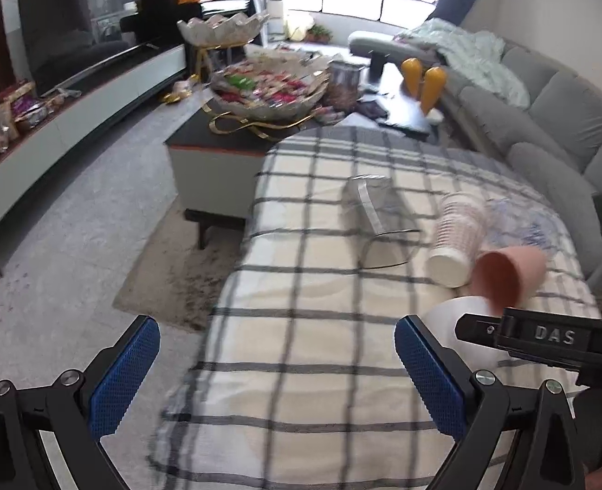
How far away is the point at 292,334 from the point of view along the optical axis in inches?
9.48

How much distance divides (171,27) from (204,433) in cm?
248.6

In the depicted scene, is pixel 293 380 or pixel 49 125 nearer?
pixel 293 380

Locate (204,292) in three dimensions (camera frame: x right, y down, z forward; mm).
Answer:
(-281, 142, 800)

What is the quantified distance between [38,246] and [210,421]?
3.984 ft

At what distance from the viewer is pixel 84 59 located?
1.067 m

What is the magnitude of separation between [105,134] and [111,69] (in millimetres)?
431

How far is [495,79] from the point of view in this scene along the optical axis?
141.3cm

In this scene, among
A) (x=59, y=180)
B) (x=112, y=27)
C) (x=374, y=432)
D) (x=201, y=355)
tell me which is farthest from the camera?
(x=112, y=27)

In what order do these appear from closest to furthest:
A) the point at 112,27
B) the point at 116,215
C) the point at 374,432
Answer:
the point at 374,432
the point at 116,215
the point at 112,27

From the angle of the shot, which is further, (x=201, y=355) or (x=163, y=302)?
(x=163, y=302)

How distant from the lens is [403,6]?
305.1 centimetres

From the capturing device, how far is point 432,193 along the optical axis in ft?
1.290

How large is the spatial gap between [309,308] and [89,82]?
175.7 centimetres

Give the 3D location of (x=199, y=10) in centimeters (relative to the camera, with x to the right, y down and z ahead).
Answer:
(-71.6, -176.1, 150.0)

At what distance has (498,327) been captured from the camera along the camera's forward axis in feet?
0.437

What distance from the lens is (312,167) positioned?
1.317 feet

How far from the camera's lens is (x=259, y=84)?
0.607m

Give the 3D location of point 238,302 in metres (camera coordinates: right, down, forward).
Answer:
(-0.057, 0.053, 0.255)

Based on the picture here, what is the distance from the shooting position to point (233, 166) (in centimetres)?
61.1

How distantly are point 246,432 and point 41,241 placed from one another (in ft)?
4.104

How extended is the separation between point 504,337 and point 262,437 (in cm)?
17.9

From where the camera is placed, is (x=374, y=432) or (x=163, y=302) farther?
(x=163, y=302)
